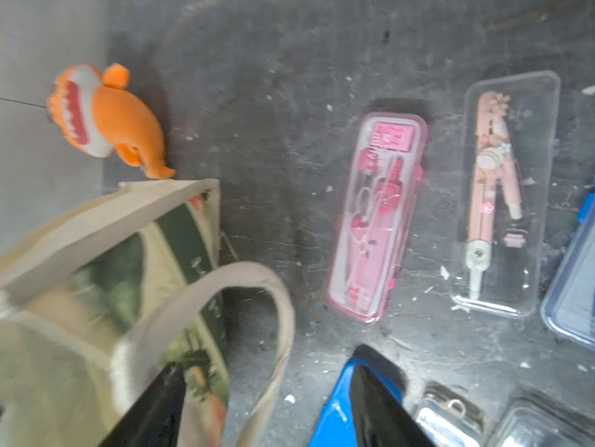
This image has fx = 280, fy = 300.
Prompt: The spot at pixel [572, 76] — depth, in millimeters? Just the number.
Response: 170

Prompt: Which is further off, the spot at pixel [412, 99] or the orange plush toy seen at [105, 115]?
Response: orange plush toy seen at [105, 115]

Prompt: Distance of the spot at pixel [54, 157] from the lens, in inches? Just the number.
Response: 19.4

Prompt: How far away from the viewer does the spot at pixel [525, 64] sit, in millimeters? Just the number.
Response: 180

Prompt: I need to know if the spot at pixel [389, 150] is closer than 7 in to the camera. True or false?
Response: False

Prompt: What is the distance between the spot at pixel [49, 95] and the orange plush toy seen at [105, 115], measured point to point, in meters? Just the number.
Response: 0.237

